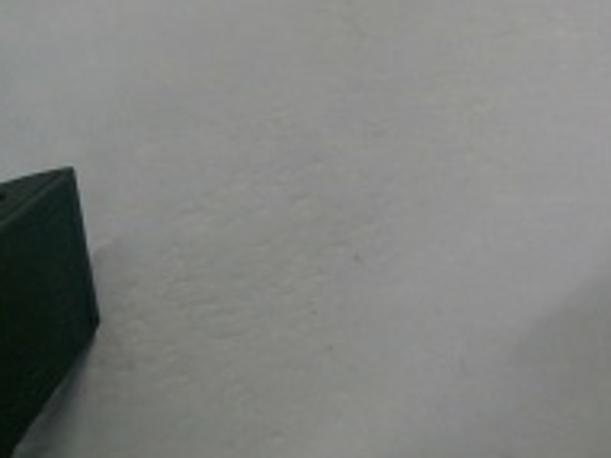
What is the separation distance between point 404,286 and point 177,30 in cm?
5.8

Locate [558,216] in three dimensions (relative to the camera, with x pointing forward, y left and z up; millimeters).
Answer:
(100, -38, 2)

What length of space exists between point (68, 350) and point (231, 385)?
0.021m

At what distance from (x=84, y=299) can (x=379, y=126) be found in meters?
0.049

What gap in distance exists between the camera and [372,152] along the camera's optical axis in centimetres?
10.7

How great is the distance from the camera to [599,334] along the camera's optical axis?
0.093 meters

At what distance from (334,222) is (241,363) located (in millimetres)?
24

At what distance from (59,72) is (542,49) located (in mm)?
79

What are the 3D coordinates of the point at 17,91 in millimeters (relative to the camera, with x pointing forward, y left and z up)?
(115, 45, 22)

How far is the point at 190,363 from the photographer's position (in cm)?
9.6

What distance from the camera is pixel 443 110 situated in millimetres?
109

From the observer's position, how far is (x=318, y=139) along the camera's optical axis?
0.108m

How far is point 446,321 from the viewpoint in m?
0.096

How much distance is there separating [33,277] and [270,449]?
0.119 feet

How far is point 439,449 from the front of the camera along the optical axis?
89 mm

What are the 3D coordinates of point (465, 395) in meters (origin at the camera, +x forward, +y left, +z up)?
(0.092, -0.022, -0.022)

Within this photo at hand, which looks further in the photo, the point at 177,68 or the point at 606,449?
the point at 177,68

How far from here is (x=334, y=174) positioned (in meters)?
0.106

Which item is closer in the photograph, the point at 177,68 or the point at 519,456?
the point at 519,456

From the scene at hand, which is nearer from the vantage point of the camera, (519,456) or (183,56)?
(519,456)

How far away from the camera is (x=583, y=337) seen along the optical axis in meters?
0.093
